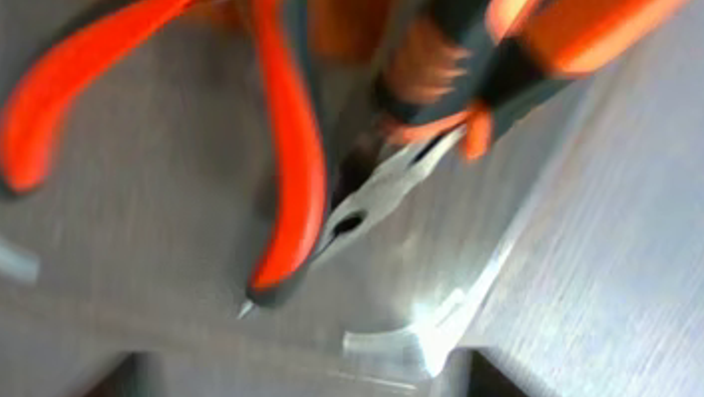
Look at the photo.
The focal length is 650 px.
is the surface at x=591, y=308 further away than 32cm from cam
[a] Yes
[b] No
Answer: [b] No
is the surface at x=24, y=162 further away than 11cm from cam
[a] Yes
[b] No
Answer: [a] Yes
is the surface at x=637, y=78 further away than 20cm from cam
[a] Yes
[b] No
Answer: [b] No
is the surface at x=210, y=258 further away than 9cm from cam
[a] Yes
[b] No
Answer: [a] Yes
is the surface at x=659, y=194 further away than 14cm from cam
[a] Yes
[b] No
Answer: [a] Yes
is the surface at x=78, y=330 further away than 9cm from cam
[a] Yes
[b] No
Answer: [a] Yes
